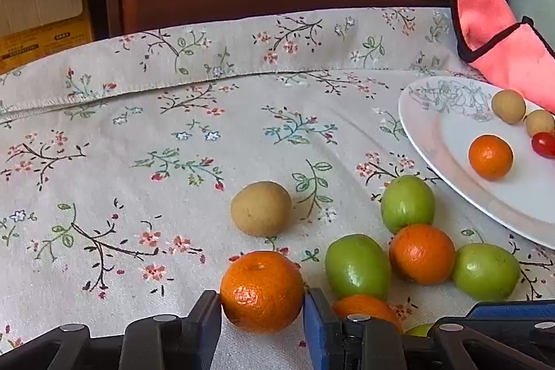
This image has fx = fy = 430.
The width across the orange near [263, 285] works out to 3 centimetres.
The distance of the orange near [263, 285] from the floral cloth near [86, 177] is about 14 centimetres.
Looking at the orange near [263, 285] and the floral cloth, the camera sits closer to the orange.
